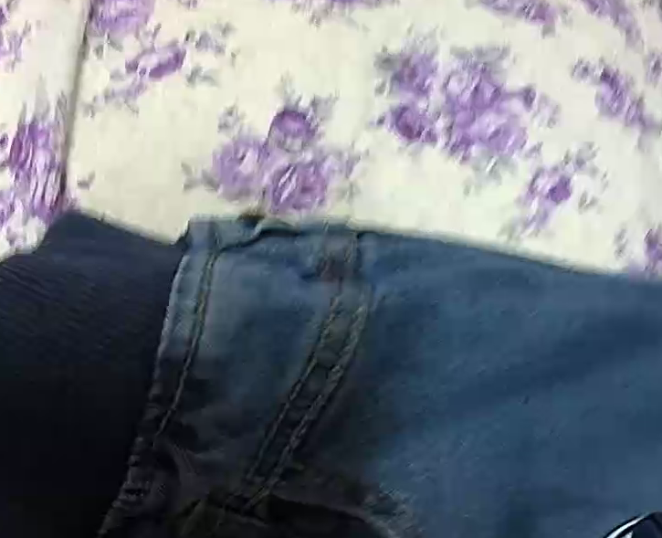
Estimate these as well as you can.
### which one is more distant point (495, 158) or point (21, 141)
Point (495, 158)

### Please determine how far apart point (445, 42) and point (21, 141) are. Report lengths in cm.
17.6 cm

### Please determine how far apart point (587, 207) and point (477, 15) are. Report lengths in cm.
10.9 cm

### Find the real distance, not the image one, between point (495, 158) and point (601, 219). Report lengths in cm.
5.2 cm

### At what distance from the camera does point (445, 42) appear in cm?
23.4 cm

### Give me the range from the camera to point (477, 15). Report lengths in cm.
24.7 cm

